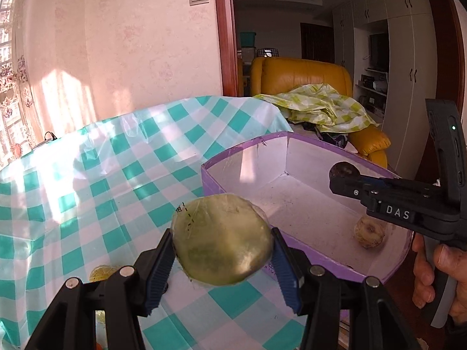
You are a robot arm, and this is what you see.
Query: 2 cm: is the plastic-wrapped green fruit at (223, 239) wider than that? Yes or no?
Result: Yes.
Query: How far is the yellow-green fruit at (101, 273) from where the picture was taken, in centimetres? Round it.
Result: 23 cm.
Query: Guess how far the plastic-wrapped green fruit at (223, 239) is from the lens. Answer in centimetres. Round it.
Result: 10 cm.
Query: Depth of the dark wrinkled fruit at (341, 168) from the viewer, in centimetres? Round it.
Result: 20 cm.
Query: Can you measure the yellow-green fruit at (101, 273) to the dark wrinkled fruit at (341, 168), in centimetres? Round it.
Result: 34 cm.
